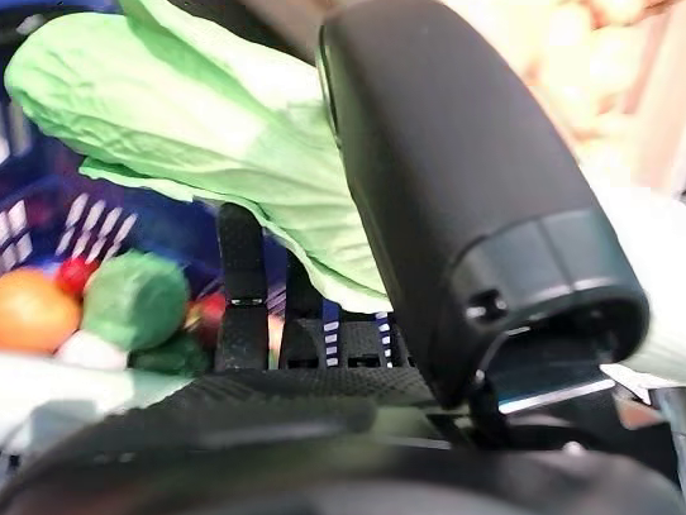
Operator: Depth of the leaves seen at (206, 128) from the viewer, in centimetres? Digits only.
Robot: 12.9
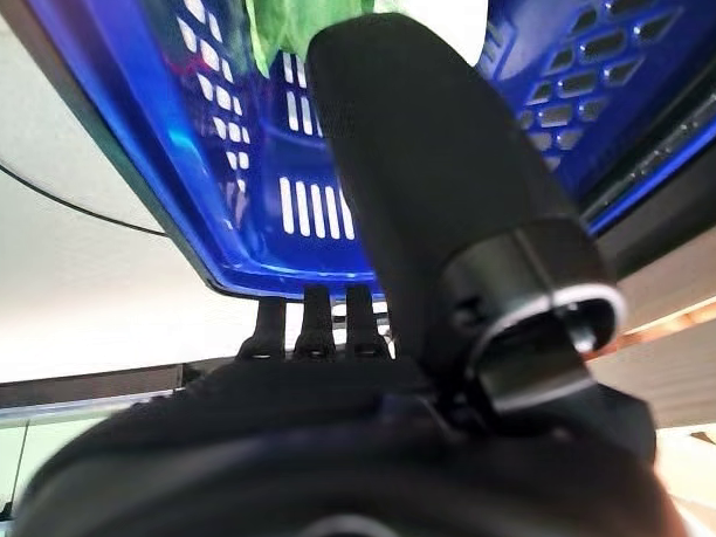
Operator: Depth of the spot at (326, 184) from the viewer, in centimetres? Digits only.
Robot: 32.5
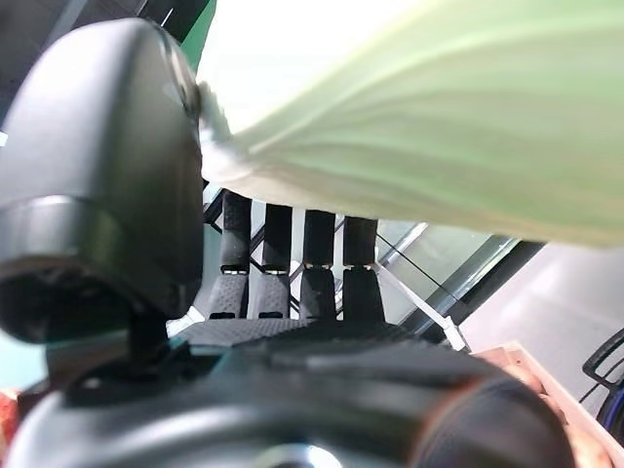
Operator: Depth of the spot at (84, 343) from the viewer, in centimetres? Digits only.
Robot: 5.0
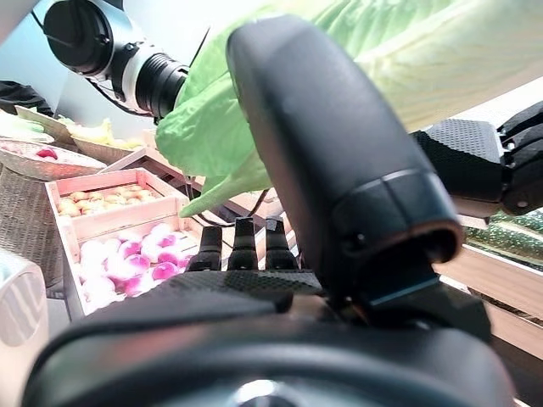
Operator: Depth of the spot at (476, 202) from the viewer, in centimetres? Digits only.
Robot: 16.5
